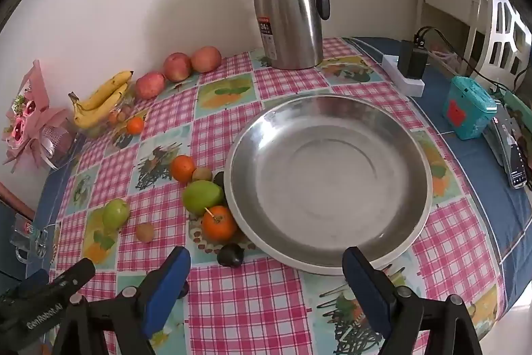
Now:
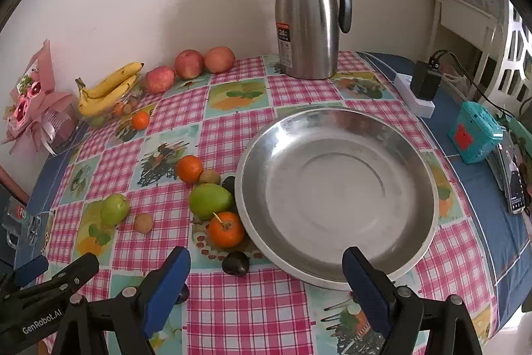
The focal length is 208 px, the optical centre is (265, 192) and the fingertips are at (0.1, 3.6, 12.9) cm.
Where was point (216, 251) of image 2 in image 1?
[212, 244]
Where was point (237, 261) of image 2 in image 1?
[231, 253]
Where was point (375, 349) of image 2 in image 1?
[375, 335]
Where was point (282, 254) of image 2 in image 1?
[273, 243]
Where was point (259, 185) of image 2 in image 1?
[249, 177]
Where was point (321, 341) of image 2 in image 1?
[319, 328]
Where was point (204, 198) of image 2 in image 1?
[196, 195]
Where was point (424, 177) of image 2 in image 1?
[416, 156]
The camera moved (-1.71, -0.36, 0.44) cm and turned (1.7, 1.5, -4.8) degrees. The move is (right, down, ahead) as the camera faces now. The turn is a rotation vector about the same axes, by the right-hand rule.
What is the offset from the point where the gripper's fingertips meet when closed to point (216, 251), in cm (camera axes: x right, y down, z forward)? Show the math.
In image 1: (212, 244)
Lens distortion: small
Without the rotation = (212, 244) rotated by (-1.7, -1.5, 4.8) degrees = (201, 246)
Parallax in x = 201 - 216 = -15 px
Pixels from centre = 201 - 265 = -64 px
Depth = (focal length · move right - pixels from centre · move ahead) / parallax = (208 · (-1.71) - (-64) · 0.44) / (-15) = (-355.68 - (-28.16)) / (-15) = -327.52 / (-15) = 21.8 cm
Right of the camera ≈ -5.4 cm
Down from the camera ≈ 6.4 cm
Offset = (right, down, depth) - fingertips = (-5.4, 6.4, 21.8) - (0.1, 3.6, 12.9) = (-5.5, 2.8, 8.9) cm
Is that point where the fingertips would close? no
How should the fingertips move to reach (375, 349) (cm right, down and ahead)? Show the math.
In image 1: (375, 335)
Lens distortion: too large to triangulate
Depth ≈ 13.2 cm
Right of the camera ≈ 10.3 cm
Down from the camera ≈ 14.6 cm
Offset = (right, down, depth) - fingertips = (10.3, 14.6, 13.2) - (0.1, 3.6, 12.9) = (10.2, 11.0, 0.3) cm
Is that point where the fingertips would close? no
